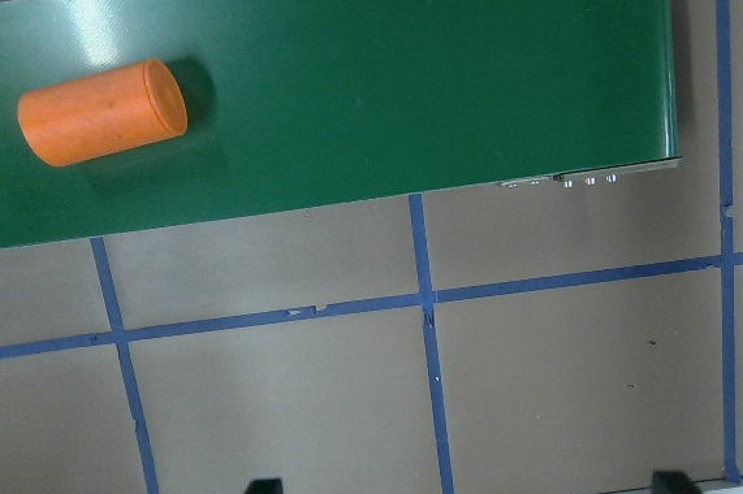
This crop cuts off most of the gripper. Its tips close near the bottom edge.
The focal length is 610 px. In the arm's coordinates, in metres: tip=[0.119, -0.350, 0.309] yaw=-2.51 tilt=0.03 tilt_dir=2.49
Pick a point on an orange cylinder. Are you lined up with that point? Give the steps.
Orange cylinder: at (122, 108)
Spot straight below the gripper: (431, 286)
Gap right in the image ≈ -0.181 m
Gap up in the image ≈ 0.126 m
Image right, in the arm's axes = (cos(yaw), sin(yaw)) = (cos(-2.51), sin(-2.51)) = (-0.807, -0.590)
Image up, in the arm's axes = (-sin(yaw), cos(yaw)) = (0.590, -0.807)
Move = gap right × image right + gap up × image up = -0.181 × (-0.807, -0.590) + 0.126 × (0.590, -0.807) = (0.220, 0.005) m
Target = tip + move = (0.119, -0.350) + (0.220, 0.005) = (0.339, -0.345) m
Length of the move = √(0.220² + 0.005²) = 0.220 m
Lined up (within 0.02 m)? 0.220 ≥ 0.02, so no
